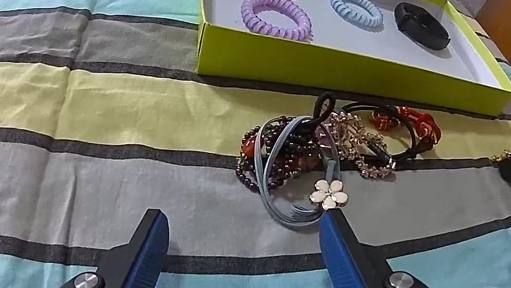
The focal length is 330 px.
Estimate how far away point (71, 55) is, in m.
0.169
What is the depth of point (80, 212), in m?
0.123
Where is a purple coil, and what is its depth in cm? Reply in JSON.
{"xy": [263, 0], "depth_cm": 24.2}
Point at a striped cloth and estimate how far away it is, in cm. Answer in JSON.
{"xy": [71, 115], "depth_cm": 14.8}
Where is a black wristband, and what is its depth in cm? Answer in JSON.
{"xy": [417, 22], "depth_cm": 27.3}
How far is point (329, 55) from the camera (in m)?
0.179
